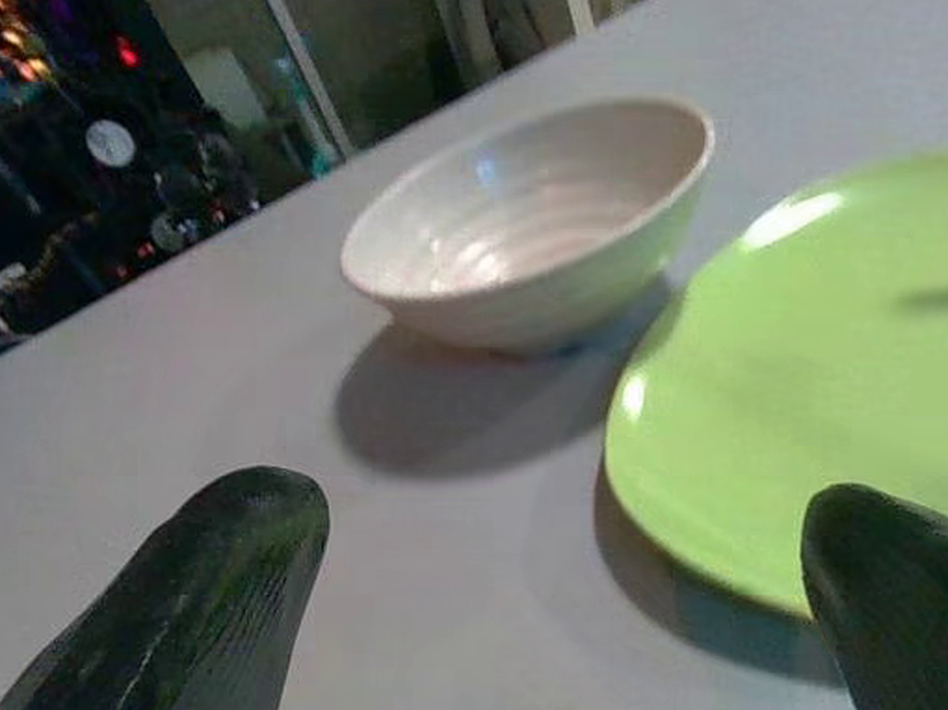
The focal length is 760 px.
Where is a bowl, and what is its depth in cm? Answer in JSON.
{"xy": [521, 222], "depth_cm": 34.5}
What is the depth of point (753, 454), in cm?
21.7
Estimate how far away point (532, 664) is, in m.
0.20
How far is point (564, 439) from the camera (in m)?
0.26
